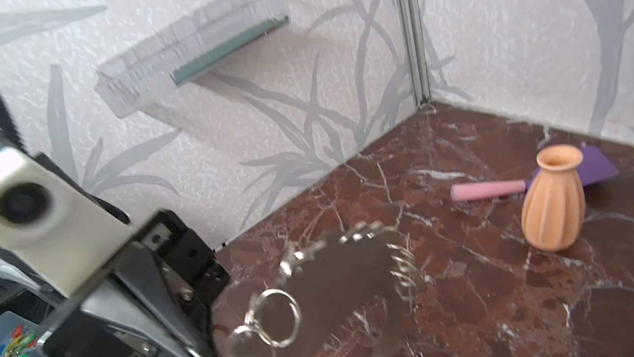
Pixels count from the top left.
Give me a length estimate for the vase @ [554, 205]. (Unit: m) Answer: End to end, the vase @ [554, 205] spans about 0.127 m.
